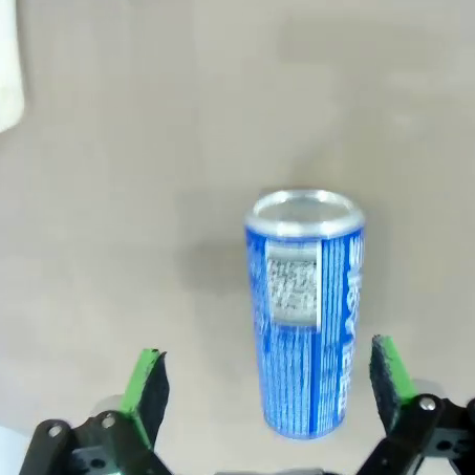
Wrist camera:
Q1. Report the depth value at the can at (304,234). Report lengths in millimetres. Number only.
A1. 146

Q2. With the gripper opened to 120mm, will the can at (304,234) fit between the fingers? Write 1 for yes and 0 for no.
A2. 1

